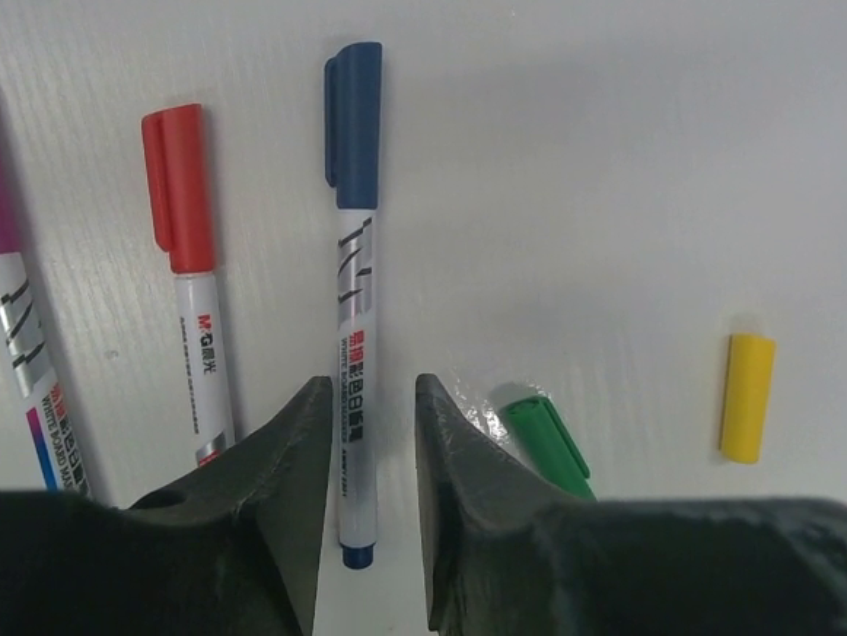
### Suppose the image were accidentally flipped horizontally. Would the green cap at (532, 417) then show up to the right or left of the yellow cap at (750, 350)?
right

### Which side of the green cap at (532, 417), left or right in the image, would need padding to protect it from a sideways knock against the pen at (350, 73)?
left

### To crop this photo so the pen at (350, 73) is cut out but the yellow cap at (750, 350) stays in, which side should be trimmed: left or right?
left

